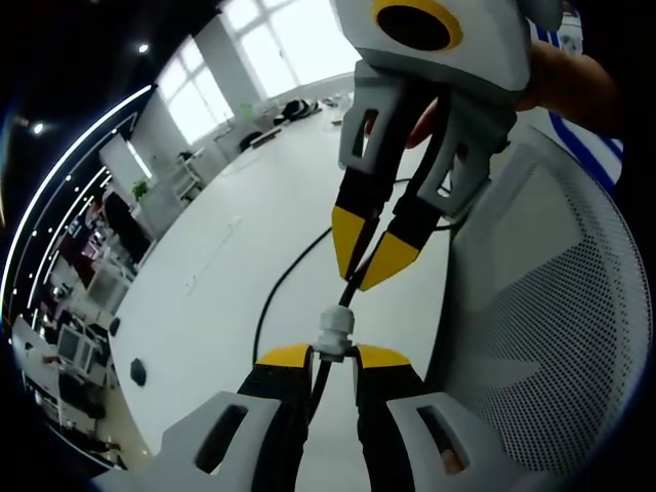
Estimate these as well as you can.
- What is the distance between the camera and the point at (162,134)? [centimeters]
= 285.9
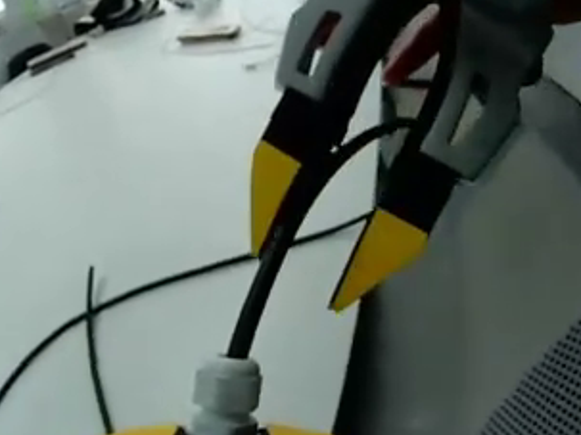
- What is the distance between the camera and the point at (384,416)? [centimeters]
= 27.2
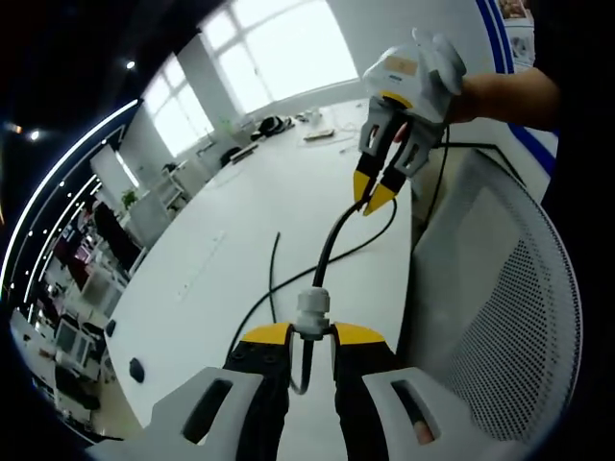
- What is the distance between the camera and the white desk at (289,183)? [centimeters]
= 72.8
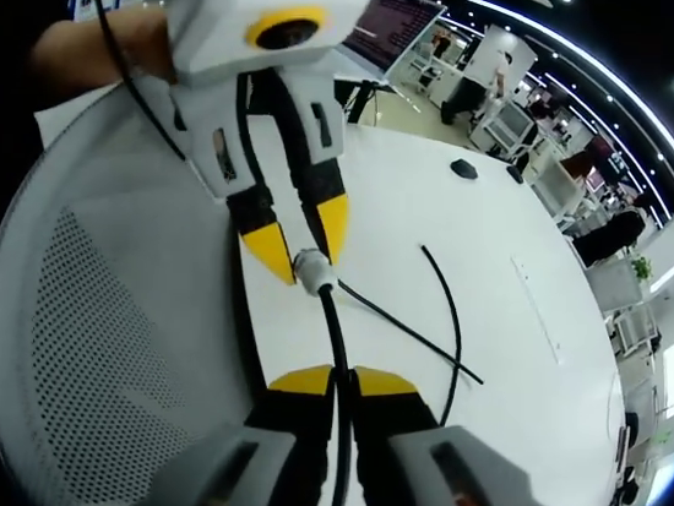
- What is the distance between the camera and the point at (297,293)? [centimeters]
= 31.4
